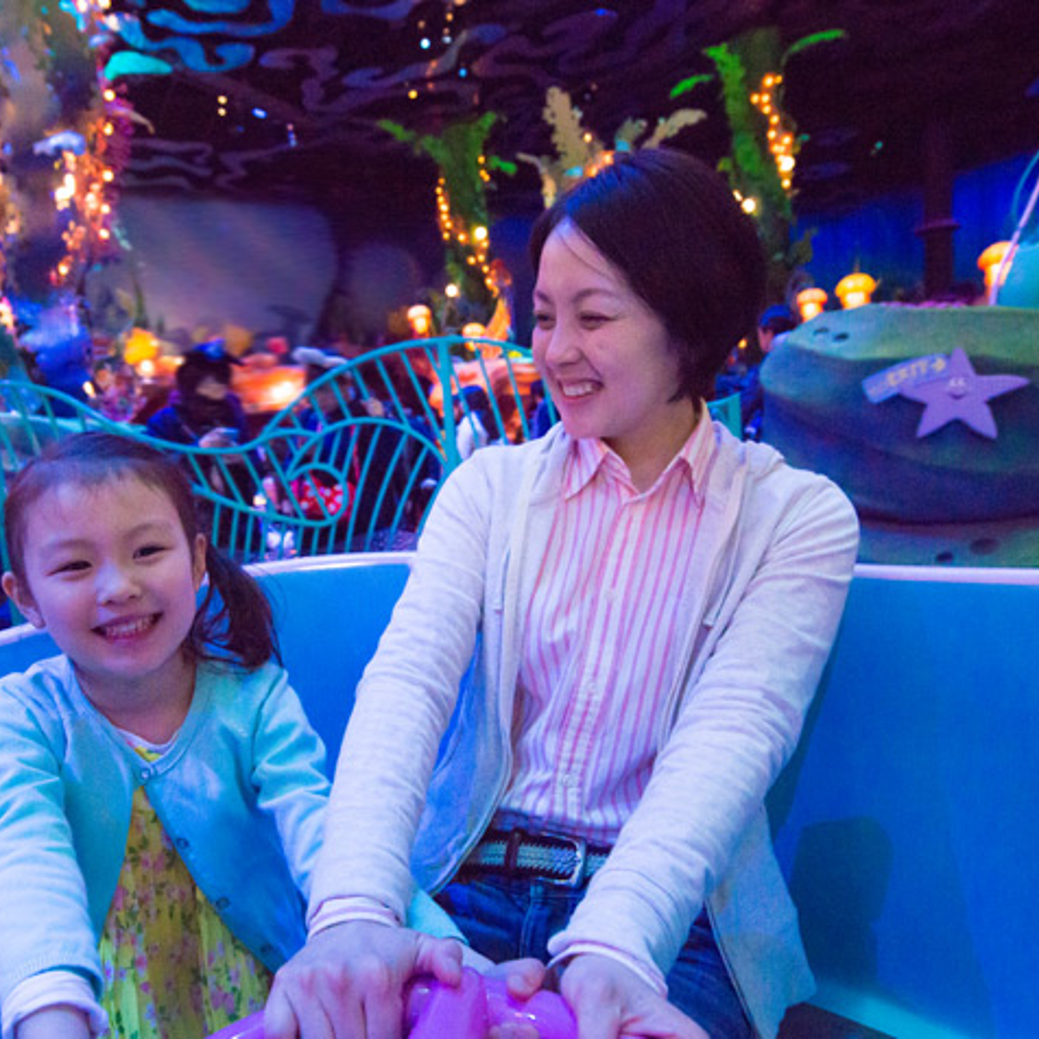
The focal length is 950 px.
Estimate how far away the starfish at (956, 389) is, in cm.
193.4
